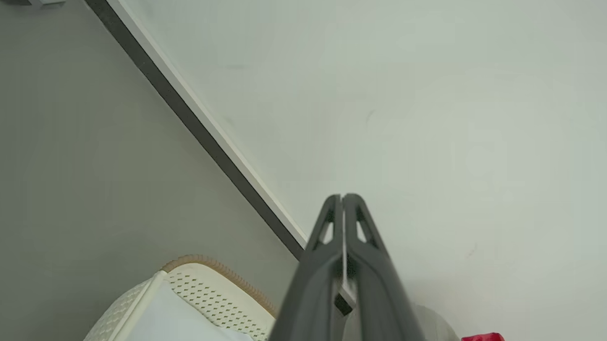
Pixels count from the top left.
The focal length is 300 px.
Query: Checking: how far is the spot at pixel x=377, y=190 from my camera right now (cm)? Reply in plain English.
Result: The range from the camera to the spot at pixel x=377, y=190 is 68.2 cm.
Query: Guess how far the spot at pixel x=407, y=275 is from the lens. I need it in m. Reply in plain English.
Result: The spot at pixel x=407, y=275 appears at a camera distance of 0.796 m.
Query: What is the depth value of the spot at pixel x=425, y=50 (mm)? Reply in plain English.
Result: The estimated depth of the spot at pixel x=425, y=50 from the camera is 511 mm.
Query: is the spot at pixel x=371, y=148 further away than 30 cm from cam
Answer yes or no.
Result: Yes.
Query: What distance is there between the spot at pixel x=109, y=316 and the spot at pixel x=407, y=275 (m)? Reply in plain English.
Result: The 3D distance between the spot at pixel x=109, y=316 and the spot at pixel x=407, y=275 comes to 0.681 m.
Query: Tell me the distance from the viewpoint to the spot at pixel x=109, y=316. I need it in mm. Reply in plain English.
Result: The camera sees the spot at pixel x=109, y=316 at a depth of 364 mm.
